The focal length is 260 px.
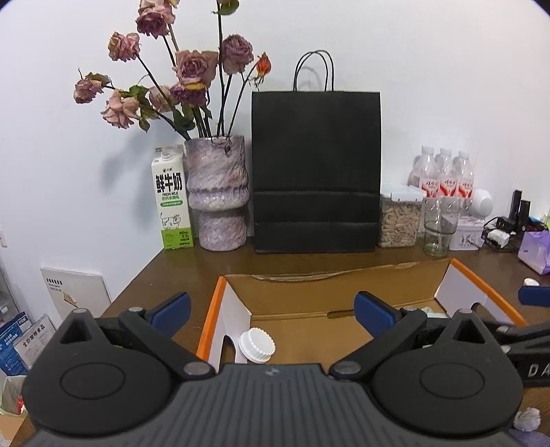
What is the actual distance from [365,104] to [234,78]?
12.30 inches

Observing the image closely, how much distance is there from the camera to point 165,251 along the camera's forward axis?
0.577 m

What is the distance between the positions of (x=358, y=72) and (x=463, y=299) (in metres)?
0.536

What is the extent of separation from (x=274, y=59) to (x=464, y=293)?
611 millimetres

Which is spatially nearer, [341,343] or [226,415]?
[226,415]

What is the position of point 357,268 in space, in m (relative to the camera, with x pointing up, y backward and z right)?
(-0.075, -0.480, 0.165)

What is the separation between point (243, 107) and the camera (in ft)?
1.833

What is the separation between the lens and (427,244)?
20.09 inches

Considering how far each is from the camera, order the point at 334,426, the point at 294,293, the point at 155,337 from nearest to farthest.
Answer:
the point at 334,426 < the point at 155,337 < the point at 294,293

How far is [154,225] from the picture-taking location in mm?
685

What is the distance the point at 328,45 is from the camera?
0.493 meters

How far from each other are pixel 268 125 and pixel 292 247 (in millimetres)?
257

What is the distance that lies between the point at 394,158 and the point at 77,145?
3.066ft

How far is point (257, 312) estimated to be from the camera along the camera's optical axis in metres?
0.339

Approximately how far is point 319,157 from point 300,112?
0.097 m

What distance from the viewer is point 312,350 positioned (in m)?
0.284

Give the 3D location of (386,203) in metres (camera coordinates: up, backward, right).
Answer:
(0.056, -0.505, 0.241)

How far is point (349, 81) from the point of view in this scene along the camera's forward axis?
522 mm

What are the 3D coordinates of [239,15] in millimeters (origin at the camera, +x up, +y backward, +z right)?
(539, -473, -85)

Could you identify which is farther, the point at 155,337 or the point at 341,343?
the point at 341,343

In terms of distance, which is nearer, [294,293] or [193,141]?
[294,293]

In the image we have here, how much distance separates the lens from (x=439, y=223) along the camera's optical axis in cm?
49.3

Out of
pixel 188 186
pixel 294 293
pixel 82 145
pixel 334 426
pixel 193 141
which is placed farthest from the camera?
pixel 82 145
